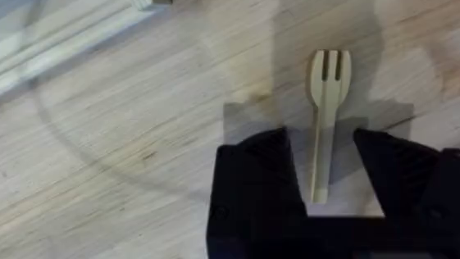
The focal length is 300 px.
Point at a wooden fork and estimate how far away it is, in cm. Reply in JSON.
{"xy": [326, 111], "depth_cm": 20.3}
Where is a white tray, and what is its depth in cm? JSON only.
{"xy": [67, 13], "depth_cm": 16.9}
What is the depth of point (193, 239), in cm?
23.4
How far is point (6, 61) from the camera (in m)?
0.18
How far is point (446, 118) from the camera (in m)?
0.21
